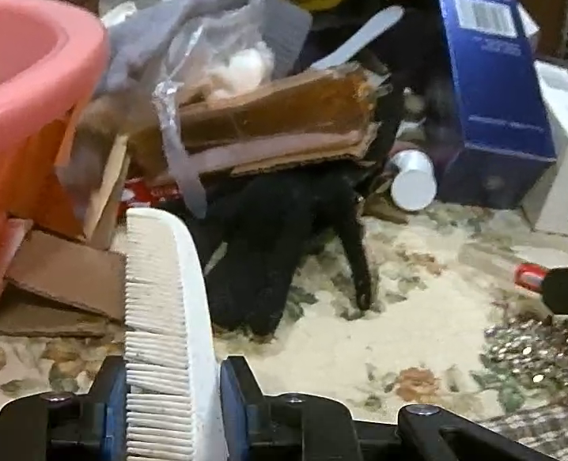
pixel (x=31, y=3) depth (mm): 279
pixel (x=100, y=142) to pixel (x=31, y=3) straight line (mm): 88
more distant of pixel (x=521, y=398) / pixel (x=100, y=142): pixel (x=100, y=142)
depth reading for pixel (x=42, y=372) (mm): 196
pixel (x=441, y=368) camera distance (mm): 227
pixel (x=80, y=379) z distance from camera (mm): 196
